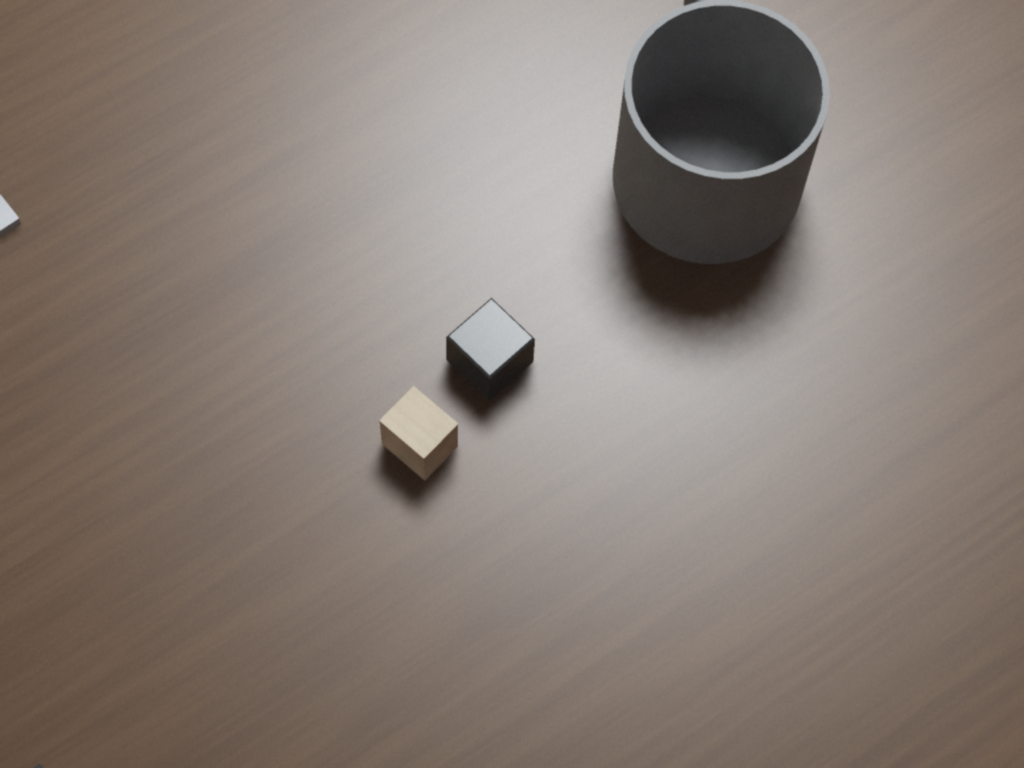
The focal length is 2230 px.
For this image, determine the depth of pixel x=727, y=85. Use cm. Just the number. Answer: 103.8
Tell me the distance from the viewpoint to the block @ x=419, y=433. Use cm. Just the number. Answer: 95.6
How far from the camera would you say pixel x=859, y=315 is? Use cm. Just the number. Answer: 101.2
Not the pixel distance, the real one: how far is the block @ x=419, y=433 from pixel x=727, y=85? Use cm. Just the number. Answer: 22.8
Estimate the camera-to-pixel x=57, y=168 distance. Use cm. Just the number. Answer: 103.2
